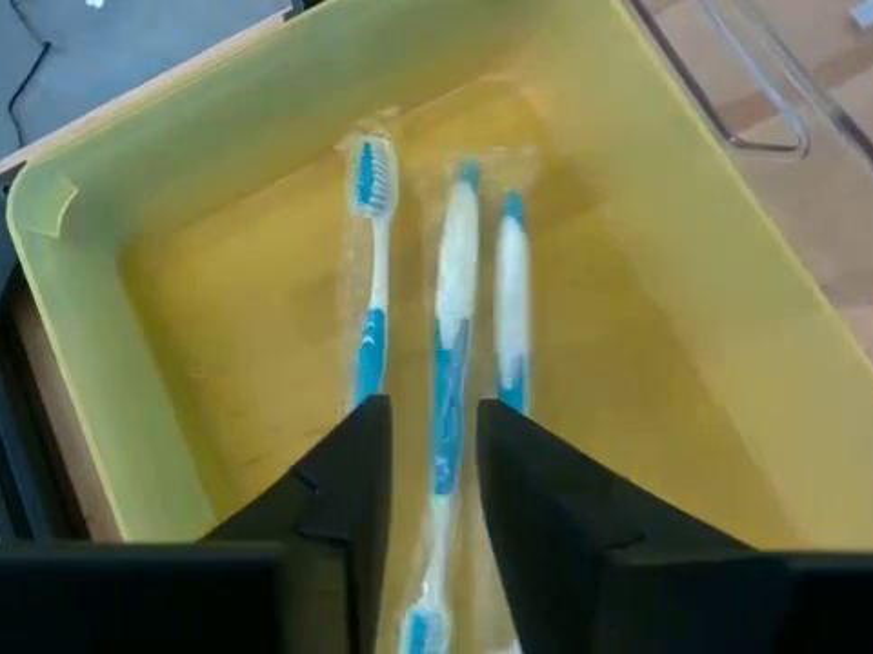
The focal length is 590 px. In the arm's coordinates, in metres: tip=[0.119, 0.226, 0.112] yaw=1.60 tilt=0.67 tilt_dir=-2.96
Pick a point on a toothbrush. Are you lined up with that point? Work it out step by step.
Toothbrush: pixel (426, 627)
Spot straight below the gripper: (446, 474)
Error right in the image: about -0.008 m
Error up in the image: about -0.050 m
Image right, in the arm's axes = (cos(yaw), sin(yaw)) = (cos(1.60), sin(1.60)) = (-0.029, 1.000)
Image up, in the arm's axes = (-sin(yaw), cos(yaw)) = (-1.000, -0.029)
Move = error right * image right + error up * image up = -0.008 * (-0.029, 1.000) + (-0.050) * (-1.000, -0.029) = (0.050, -0.007) m
Goal = tip + move = (0.119, 0.226) + (0.050, -0.007) = (0.169, 0.219) m
Length of the move = sqrt(0.050^2 + (-0.007)^2) = 0.050 m
Lined up (within 0.02 m)? 0.050 >= 0.02, so no
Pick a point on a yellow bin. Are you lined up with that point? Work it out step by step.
Yellow bin: pixel (710, 382)
Spot straight below the gripper: (446, 474)
Error right in the image: about 0.095 m
Error up in the image: about 0.030 m
Image right, in the arm's axes = (cos(yaw), sin(yaw)) = (cos(1.60), sin(1.60)) = (-0.029, 1.000)
Image up, in the arm's axes = (-sin(yaw), cos(yaw)) = (-1.000, -0.029)
Move = error right * image right + error up * image up = 0.095 * (-0.029, 1.000) + 0.030 * (-1.000, -0.029) = (-0.033, 0.094) m
Goal = tip + move = (0.119, 0.226) + (-0.033, 0.094) = (0.086, 0.320) m
Length of the move = sqrt((-0.033)^2 + 0.094^2) = 0.100 m
Lined up (within 0.02 m)? 0.100 >= 0.02, so no
